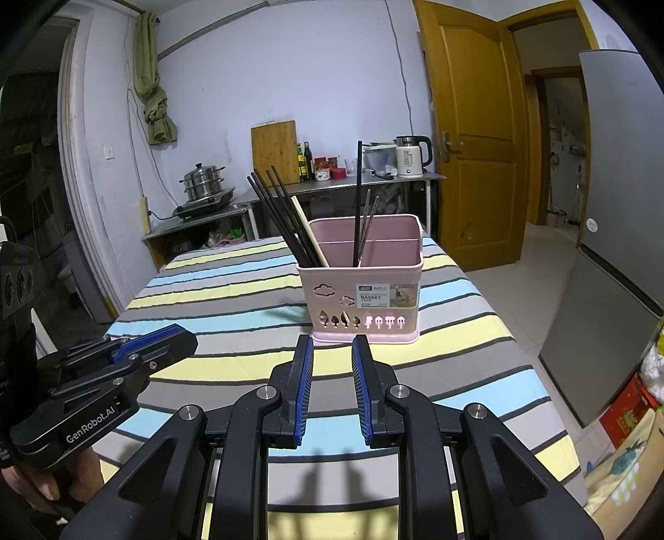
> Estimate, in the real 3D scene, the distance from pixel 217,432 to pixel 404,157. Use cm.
Approx. 142.4 cm.
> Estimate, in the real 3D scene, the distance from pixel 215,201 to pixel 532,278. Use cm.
Approx. 222.9 cm.
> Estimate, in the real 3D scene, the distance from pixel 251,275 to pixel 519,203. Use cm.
Approx. 192.1 cm.
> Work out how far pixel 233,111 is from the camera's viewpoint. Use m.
Approx. 1.396 m.
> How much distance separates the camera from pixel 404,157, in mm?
Approx. 1225 mm.
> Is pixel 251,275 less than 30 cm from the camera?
No.
